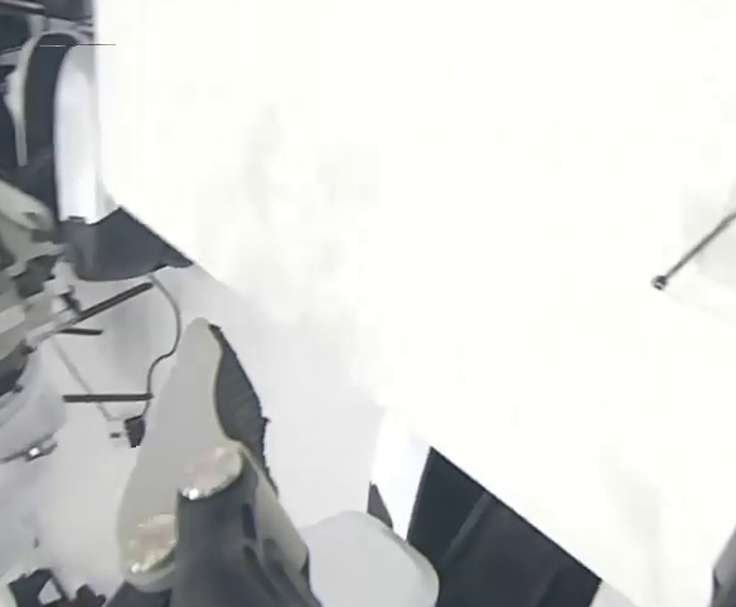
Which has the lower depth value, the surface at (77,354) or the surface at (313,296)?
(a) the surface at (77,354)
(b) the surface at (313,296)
b
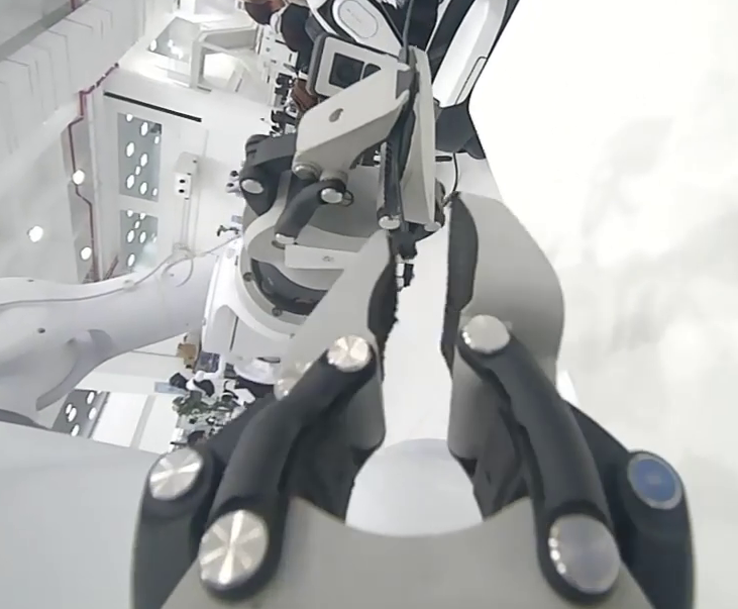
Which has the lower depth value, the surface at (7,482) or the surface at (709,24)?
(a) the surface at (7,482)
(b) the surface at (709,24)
b
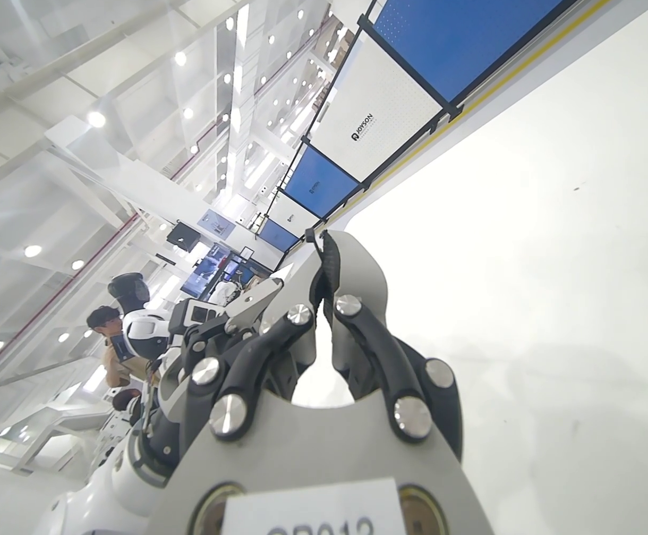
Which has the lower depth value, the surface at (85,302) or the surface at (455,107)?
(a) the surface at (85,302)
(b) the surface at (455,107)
b
